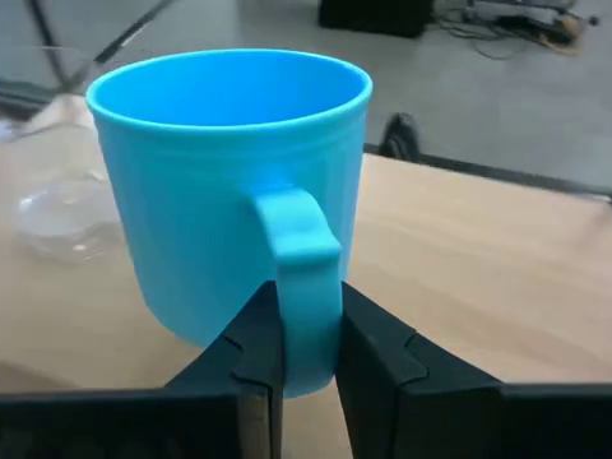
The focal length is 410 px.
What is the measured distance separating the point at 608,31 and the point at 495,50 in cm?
71.3

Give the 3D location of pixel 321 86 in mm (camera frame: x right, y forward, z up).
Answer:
(5, 143, 49)

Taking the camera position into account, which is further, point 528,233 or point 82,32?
point 82,32

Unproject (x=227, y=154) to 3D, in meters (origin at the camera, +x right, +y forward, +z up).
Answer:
(-0.018, 0.091, 0.017)

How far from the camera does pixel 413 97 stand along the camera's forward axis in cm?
187.9

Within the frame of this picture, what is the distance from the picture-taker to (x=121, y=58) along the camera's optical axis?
2100mm

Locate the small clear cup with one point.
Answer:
(60, 191)

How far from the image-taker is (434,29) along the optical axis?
91.72 inches

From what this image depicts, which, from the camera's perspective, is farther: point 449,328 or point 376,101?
point 376,101

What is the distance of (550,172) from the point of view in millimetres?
1591

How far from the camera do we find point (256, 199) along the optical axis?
9.5 centimetres

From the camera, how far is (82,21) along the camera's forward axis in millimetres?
2450

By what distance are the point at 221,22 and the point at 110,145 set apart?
2.614 metres

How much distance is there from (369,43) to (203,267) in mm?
2340

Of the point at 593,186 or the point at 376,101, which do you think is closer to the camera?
the point at 593,186

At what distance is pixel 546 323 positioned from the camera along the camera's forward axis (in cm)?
21.8

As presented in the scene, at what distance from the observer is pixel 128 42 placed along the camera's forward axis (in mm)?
2228

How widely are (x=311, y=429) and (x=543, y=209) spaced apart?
197mm
